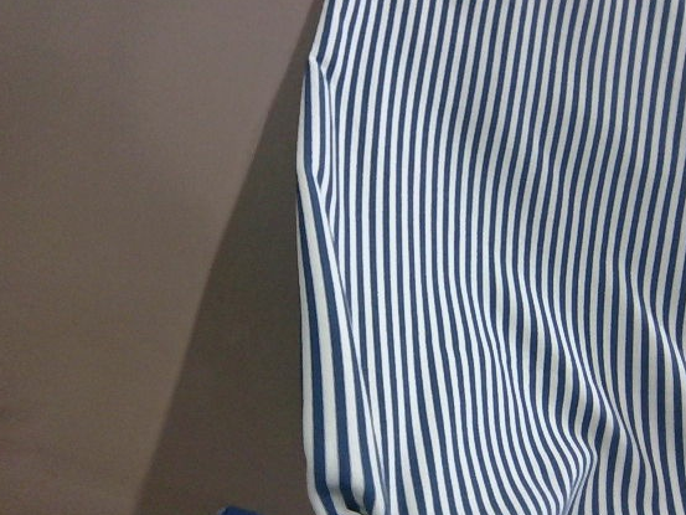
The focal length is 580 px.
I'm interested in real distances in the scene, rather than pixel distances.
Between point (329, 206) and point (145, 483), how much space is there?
0.472ft

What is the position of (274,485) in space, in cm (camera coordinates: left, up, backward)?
(3.0, -10.0, -25.2)

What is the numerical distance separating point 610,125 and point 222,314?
0.22m

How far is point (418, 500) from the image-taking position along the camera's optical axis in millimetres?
243

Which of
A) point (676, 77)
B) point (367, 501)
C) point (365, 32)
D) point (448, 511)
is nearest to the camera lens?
point (367, 501)

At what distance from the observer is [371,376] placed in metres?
0.26

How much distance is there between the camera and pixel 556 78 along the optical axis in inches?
11.58

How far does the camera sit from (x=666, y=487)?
29.0 centimetres

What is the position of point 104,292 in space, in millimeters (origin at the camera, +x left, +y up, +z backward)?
(104, -15, -250)

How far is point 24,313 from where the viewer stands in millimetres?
247

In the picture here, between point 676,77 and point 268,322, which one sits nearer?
point 268,322

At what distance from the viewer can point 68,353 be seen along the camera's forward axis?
0.25 m

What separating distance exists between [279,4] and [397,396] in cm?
18.6

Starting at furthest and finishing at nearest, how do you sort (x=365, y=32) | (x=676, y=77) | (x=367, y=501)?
(x=676, y=77) → (x=365, y=32) → (x=367, y=501)

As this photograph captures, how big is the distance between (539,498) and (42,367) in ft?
0.75

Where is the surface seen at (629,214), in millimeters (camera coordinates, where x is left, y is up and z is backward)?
(-150, 23, -304)

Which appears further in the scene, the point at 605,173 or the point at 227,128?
the point at 605,173

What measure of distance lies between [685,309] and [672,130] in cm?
9.4

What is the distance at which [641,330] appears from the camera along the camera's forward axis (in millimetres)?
300

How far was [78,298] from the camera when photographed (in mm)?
249

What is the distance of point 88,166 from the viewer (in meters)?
0.25

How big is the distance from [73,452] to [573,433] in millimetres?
232

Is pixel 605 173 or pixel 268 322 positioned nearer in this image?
pixel 268 322
